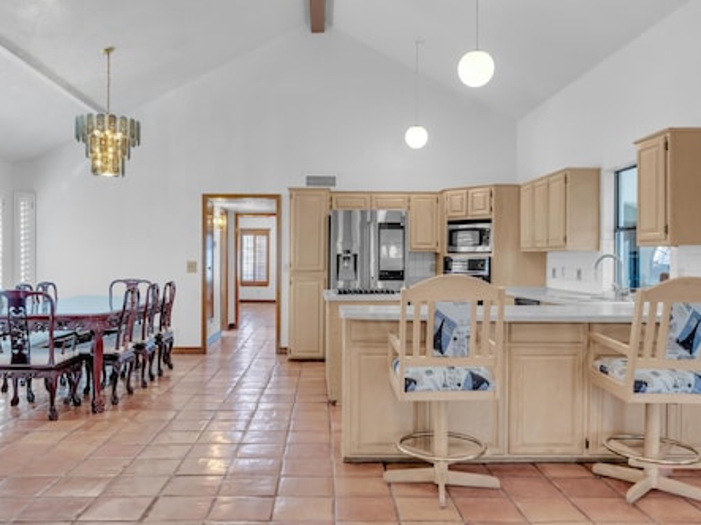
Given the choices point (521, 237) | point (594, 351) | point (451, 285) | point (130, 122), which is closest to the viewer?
point (451, 285)

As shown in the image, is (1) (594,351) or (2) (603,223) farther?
(2) (603,223)

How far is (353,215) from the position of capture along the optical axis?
261 inches

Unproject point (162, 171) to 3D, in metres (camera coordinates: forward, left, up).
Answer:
(7.09, 2.28, 1.10)

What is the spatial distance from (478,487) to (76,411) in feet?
9.92

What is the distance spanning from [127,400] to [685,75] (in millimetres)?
4641

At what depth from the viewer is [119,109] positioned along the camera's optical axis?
6942mm

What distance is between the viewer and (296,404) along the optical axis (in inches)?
183

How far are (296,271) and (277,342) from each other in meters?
1.03

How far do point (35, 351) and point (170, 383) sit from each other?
4.40ft

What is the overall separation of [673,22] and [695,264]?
162 cm

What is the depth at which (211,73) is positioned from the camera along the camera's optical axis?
7117 mm

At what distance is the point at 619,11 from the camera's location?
421 cm

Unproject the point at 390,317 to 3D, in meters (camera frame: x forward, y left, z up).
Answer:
(3.07, -0.20, -0.28)

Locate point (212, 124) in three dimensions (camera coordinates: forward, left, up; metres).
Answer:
(7.11, 1.67, 1.68)

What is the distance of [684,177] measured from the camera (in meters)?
3.50

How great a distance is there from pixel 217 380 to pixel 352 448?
259 centimetres

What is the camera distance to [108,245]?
23.3 feet

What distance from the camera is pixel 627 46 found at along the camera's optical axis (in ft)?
15.0

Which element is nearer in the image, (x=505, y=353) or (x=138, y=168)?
(x=505, y=353)

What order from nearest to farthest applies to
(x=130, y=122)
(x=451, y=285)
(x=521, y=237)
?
(x=451, y=285) < (x=130, y=122) < (x=521, y=237)

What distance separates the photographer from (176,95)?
709 cm

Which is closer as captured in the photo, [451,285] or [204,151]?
[451,285]
